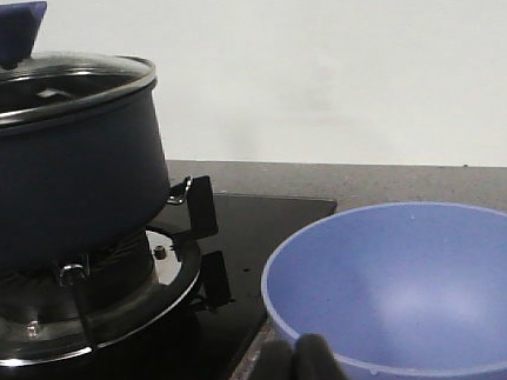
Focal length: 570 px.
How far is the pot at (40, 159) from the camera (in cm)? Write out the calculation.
True size ≈ 14.7 cm
Opposite edges: (19, 3), (48, 263)
Size in pixels = √((48 - 19)² + (263 - 3)²) = 262 px
Depth = focal length × true size / size in pixels = 570 × 14.7 / 262 = 32.0 cm
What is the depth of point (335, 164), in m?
0.616
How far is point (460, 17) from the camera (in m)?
0.514
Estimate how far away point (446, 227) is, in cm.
33.7
